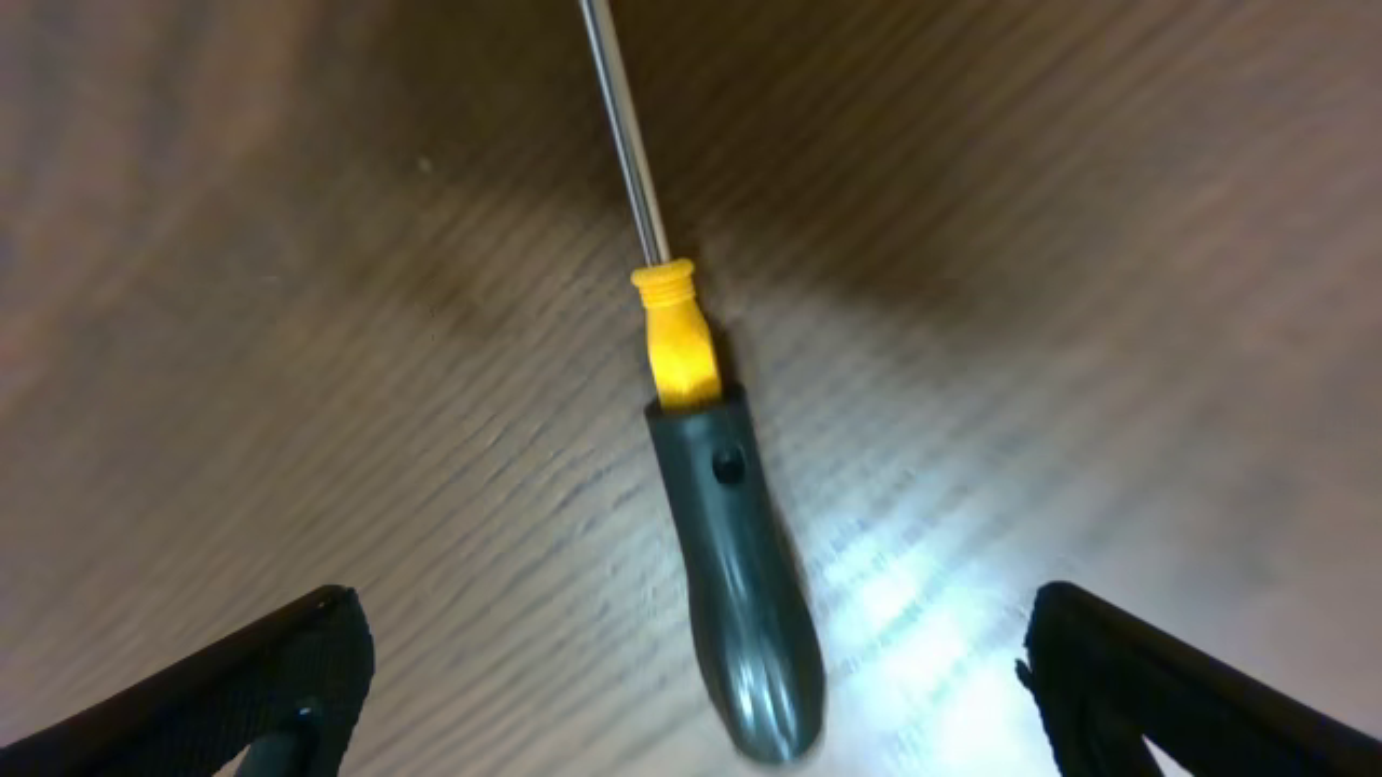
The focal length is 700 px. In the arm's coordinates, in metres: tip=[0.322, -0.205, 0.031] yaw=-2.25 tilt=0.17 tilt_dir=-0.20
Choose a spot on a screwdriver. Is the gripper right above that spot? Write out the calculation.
Screwdriver: at (750, 616)
Going straight down, the gripper lands at: (697, 546)
Offset right in the picture ~ 0.009 m
Offset up in the picture ~ -0.013 m
Picture right, in the arm's axes = (cos(yaw), sin(yaw)) = (cos(-2.25), sin(-2.25)) = (-0.628, -0.778)
Picture up, in the arm's axes = (-sin(yaw), cos(yaw)) = (0.778, -0.628)
Move = offset right * picture right + offset up * picture up = 0.009 * (-0.628, -0.778) + (-0.013) * (0.778, -0.628) = (-0.016, 0.001) m
New position = tip + move = (0.322, -0.205) + (-0.016, 0.001) = (0.306, -0.204) m
Length of the move = sqrt((-0.016)**2 + 0.001**2) = 0.016 m
Lined up (within 0.02 m)? 0.016 < 0.02, so yes
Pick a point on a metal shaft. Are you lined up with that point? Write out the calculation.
Metal shaft: at (601, 57)
Going straight down, the gripper lands at: (697, 546)
Offset right in the picture ~ -0.016 m
Offset up in the picture ~ 0.079 m
Picture right, in the arm's axes = (cos(yaw), sin(yaw)) = (cos(-2.25), sin(-2.25)) = (-0.628, -0.778)
Picture up, in the arm's axes = (-sin(yaw), cos(yaw)) = (0.778, -0.628)
Move = offset right * picture right + offset up * picture up = -0.016 * (-0.628, -0.778) + 0.079 * (0.778, -0.628) = (0.072, -0.037) m
New position = tip + move = (0.322, -0.205) + (0.072, -0.037) = (0.394, -0.242) m
Length of the move = sqrt(0.072**2 + (-0.037)**2) = 0.081 m
Lined up (within 0.02 m)? 0.081 >= 0.02, so no
